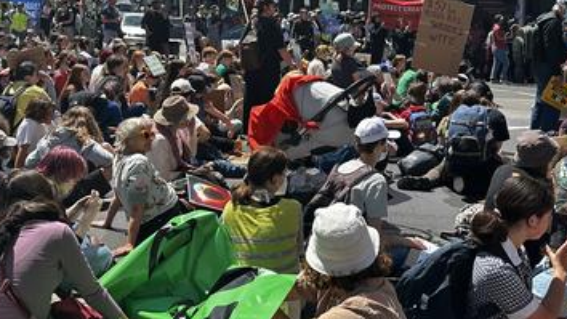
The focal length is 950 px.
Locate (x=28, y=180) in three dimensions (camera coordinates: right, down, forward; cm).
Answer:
(-138, 11, 514)

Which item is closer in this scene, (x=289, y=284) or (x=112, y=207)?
(x=289, y=284)

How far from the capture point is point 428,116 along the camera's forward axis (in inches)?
474

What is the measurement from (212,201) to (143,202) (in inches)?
39.8

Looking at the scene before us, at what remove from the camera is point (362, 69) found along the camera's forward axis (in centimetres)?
1141

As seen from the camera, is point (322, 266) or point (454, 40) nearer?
point (322, 266)

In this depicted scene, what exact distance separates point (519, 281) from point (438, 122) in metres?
7.61

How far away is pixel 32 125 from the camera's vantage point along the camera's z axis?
28.4 feet

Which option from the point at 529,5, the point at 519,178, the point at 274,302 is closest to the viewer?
the point at 274,302

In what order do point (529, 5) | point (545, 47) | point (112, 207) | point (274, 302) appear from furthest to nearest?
1. point (529, 5)
2. point (545, 47)
3. point (112, 207)
4. point (274, 302)

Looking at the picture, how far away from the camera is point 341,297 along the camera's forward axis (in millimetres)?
3886

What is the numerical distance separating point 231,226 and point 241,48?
227 inches

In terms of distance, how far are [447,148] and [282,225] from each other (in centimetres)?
449

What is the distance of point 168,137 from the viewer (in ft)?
28.8

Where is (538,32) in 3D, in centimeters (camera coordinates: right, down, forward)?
(313, -155, 1165)

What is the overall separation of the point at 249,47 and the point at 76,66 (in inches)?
104

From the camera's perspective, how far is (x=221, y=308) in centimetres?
383

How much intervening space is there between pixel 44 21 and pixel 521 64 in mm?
14319

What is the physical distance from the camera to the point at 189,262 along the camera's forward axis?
18.5 feet

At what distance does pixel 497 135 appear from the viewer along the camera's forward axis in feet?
31.3

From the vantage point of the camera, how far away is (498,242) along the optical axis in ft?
14.7

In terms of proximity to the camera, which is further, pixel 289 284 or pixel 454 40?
pixel 454 40

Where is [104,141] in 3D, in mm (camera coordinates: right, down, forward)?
(-1882, -186, 9990)
